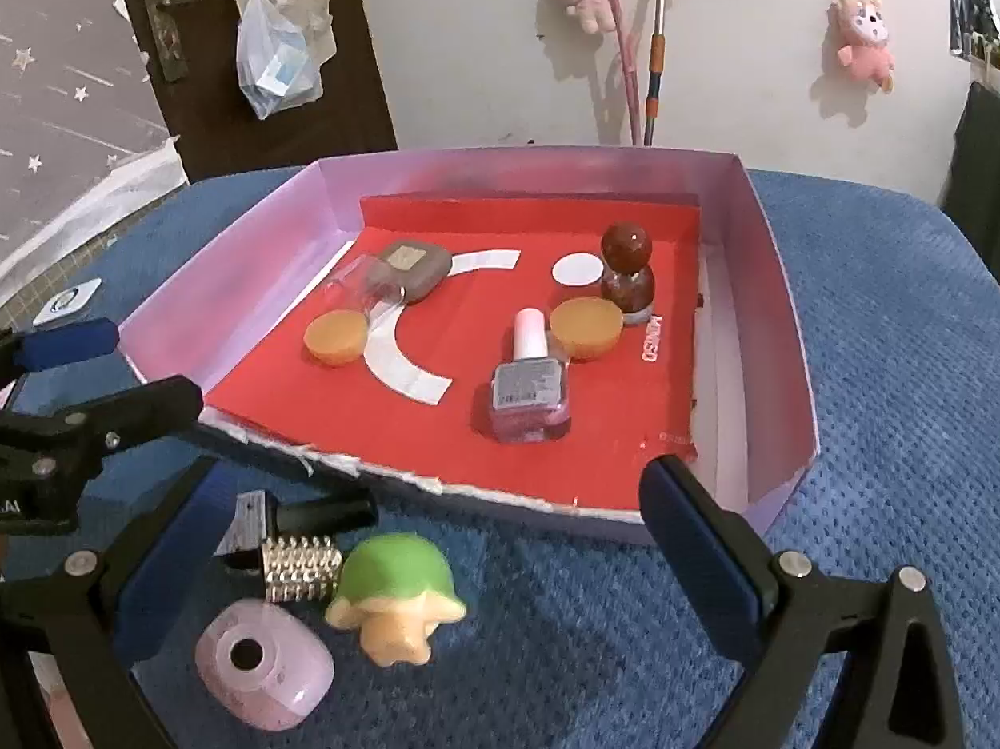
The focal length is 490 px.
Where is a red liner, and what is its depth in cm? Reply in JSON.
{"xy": [595, 428], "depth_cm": 20.5}
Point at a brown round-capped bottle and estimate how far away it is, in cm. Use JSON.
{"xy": [627, 276], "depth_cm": 23.8}
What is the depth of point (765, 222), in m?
0.186
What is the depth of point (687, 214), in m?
0.277
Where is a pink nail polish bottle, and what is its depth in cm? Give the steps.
Pixel: (529, 388)
Edges: (492, 375), (566, 373)
Apparent span = sqrt((566 - 492)**2 + (375 - 373)**2) = 74 px
Real span ~ 3.3 cm
Distance = focal length * real span / apparent span = 490 * 3.3 / 74 = 21.9 cm
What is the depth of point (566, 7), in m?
1.063
